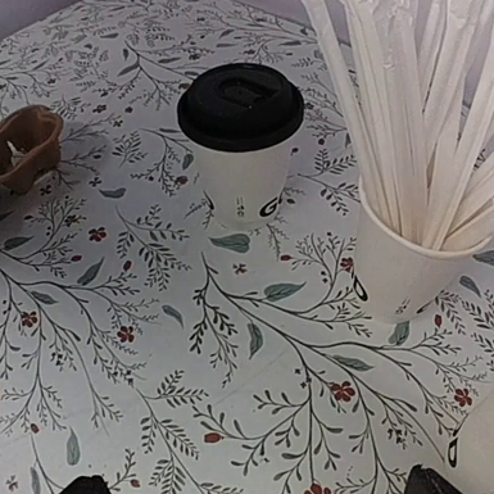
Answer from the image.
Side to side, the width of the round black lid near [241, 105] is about 8.6 centimetres.
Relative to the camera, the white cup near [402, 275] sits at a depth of 24.9 centimetres.
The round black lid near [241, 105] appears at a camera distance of 27.1 centimetres.
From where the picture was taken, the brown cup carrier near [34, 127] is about 41.8 centimetres away.
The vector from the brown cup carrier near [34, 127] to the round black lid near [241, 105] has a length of 27.7 centimetres.
